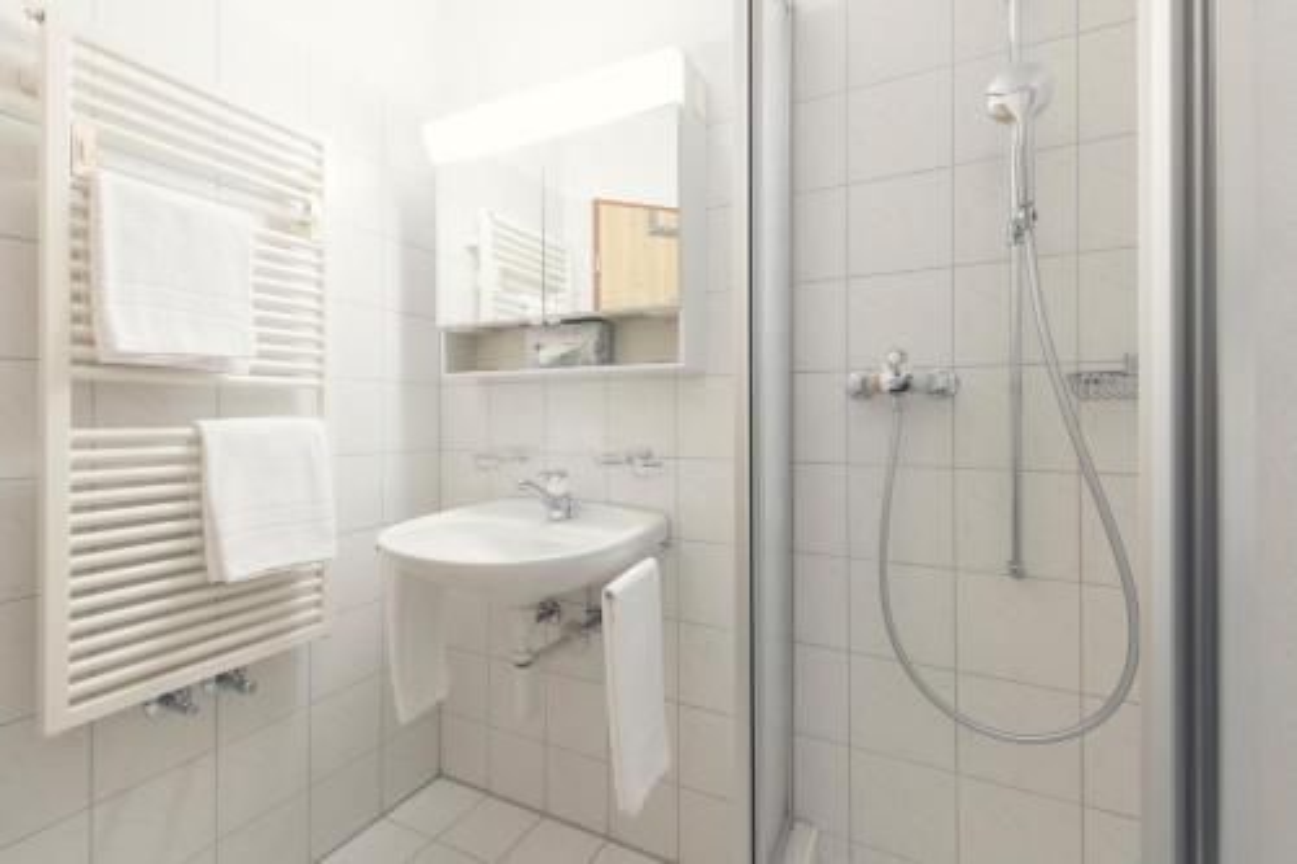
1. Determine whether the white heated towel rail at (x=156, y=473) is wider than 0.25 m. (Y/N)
Y
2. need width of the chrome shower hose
about 0.40 m
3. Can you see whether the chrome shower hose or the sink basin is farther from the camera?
the sink basin
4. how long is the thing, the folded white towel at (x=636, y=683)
about 0.44 m
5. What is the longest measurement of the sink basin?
about 0.59 m
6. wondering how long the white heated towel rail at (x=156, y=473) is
about 1.09 m
